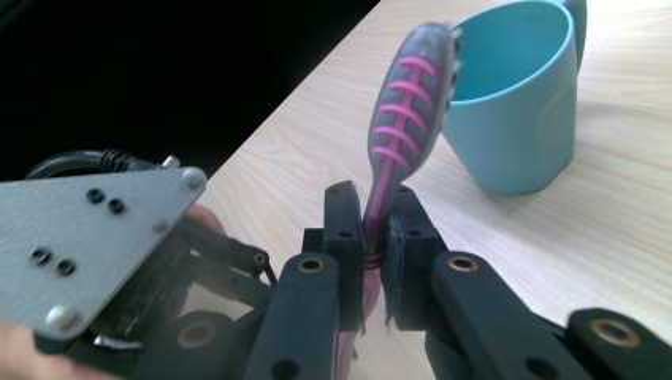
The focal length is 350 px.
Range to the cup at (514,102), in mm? It's roughly 173 mm from the lens.
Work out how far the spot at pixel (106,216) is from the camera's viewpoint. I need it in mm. The camera is 106 mm from the spot at pixel (106,216).
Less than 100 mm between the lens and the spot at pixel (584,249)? No
